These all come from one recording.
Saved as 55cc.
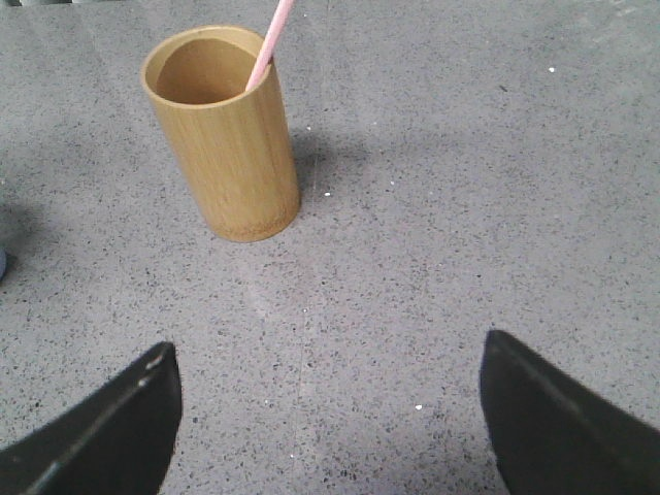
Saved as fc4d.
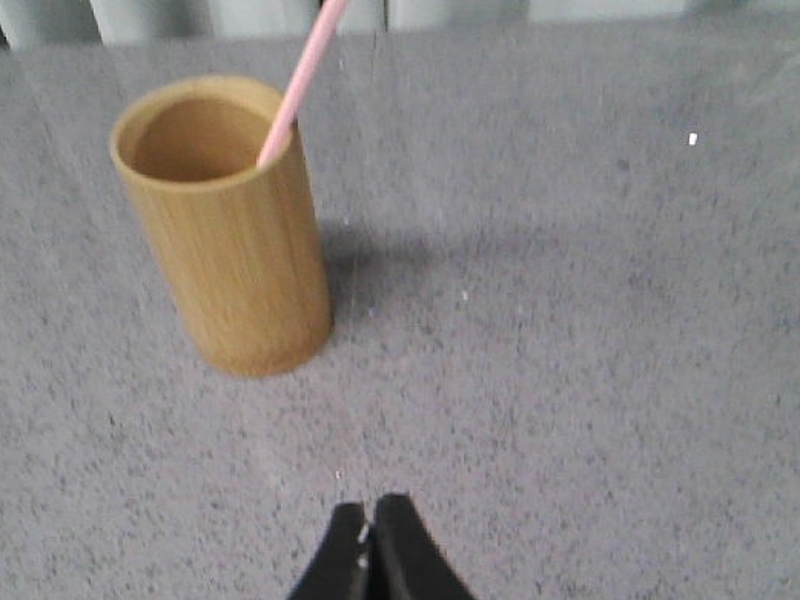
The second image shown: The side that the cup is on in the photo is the left.
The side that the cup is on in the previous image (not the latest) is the left.
